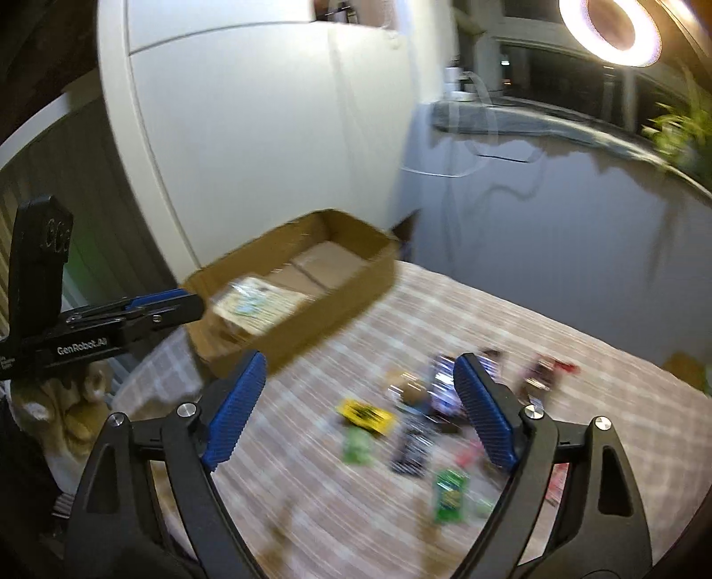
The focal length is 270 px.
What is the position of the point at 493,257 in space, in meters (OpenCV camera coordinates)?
(0.387, -0.067, 0.711)

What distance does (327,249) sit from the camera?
17.04 inches

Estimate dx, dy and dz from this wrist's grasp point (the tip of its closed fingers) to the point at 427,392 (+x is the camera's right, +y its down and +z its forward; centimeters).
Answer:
(6.2, 6.3, 9.7)

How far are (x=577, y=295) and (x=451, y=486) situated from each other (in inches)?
26.06

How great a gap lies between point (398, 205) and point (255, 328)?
1.789 ft

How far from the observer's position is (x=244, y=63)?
27.6 cm

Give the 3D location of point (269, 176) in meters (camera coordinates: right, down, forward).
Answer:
(-0.140, -0.168, 0.401)

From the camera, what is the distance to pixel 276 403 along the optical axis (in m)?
0.245

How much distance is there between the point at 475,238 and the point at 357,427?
65.9 centimetres

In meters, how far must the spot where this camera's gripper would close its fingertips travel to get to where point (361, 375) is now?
0.145

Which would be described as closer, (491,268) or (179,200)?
(179,200)

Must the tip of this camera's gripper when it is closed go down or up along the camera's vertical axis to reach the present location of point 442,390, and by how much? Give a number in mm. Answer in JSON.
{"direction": "down", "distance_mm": 59}

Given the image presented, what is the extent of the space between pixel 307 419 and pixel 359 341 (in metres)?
0.104

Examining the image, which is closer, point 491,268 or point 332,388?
point 332,388

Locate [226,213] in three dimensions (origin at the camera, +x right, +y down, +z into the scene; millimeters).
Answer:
(-195, -102, 367)

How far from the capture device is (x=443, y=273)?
87.5cm

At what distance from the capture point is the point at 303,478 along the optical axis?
0.184 m

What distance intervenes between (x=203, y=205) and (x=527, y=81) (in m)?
1.414

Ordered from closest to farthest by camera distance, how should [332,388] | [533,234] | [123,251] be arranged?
[332,388] → [123,251] → [533,234]

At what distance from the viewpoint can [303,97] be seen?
14.86 inches

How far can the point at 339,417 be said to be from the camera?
0.752 ft

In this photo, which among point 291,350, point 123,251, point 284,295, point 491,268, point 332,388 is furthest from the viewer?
point 491,268

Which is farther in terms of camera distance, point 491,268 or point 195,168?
point 491,268

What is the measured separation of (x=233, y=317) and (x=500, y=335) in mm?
302

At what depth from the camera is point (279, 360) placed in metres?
0.278

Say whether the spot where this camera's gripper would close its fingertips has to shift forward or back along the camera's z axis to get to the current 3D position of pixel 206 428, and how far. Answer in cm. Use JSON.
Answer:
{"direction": "back", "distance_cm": 6.7}

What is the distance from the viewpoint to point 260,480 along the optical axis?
18.2 centimetres
